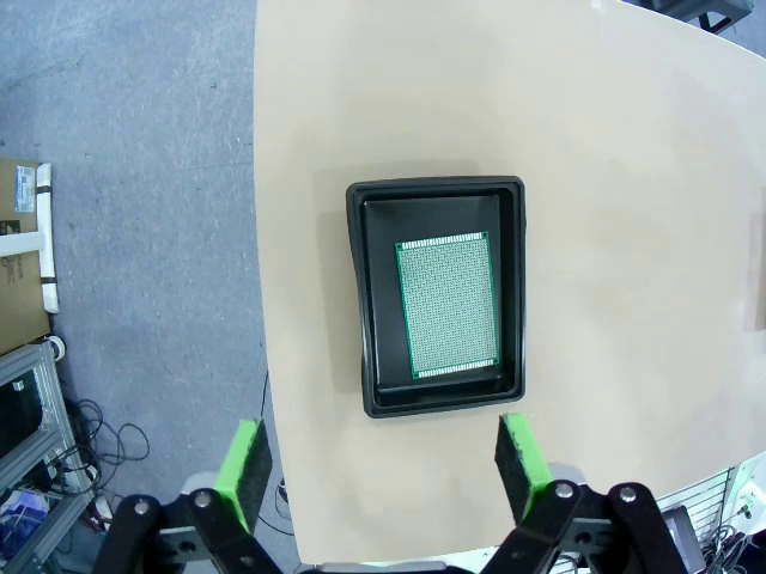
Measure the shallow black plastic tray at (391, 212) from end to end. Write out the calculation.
Physical size ≈ 18.8 cm
Endpoints: (434, 178), (447, 409)
Apparent size = √((447 − 434)² + (409 − 178)²) = 231 px
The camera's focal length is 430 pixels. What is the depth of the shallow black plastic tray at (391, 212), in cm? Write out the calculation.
Depth = focal length × physical size / apparent size = 430 × 18.8 / 231 = 35.0 cm
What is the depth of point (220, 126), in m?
1.11
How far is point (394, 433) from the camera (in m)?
0.38
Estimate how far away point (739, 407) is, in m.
0.44
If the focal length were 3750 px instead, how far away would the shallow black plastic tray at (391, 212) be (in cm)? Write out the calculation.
Depth = focal length × physical size / apparent size = 3750 × 18.8 / 231 = 305.2 cm
